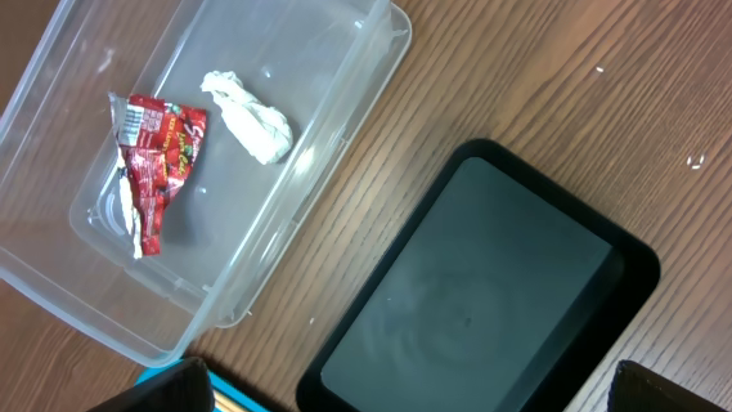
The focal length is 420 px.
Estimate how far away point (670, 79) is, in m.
0.340
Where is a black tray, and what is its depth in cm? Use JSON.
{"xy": [476, 308], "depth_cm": 36.4}
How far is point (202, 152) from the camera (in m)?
0.375
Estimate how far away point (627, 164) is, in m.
0.347
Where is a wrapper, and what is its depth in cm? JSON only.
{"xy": [158, 159], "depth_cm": 34.7}
